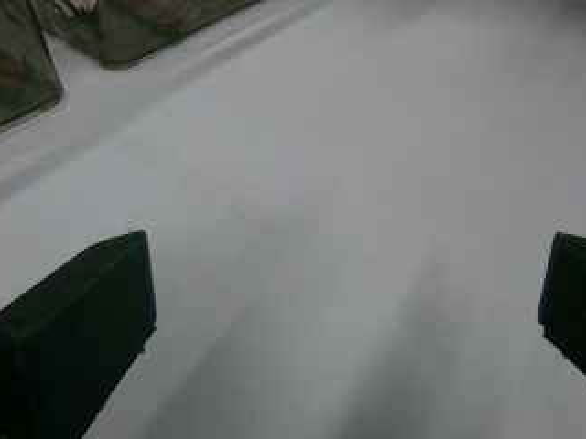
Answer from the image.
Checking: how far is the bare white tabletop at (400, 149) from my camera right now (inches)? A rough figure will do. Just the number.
7
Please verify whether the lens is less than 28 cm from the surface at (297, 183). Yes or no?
Yes.
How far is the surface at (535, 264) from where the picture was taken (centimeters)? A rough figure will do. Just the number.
15
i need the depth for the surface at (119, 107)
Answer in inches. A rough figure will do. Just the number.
7
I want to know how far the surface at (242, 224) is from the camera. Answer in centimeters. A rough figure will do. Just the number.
15
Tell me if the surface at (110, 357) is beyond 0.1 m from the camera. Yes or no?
No.
